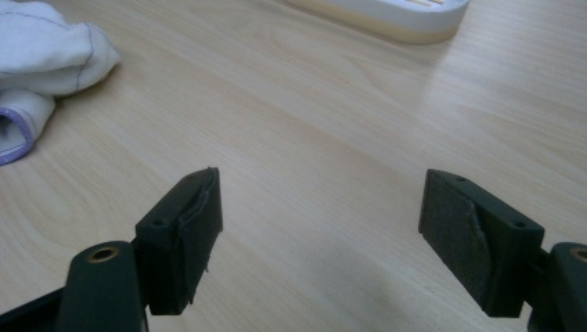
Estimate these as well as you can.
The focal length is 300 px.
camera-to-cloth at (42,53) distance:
7.1 in
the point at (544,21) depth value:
9.0 in
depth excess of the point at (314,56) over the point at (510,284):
6.1 in
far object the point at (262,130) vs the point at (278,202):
The point at (262,130)
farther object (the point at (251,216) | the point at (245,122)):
The point at (245,122)
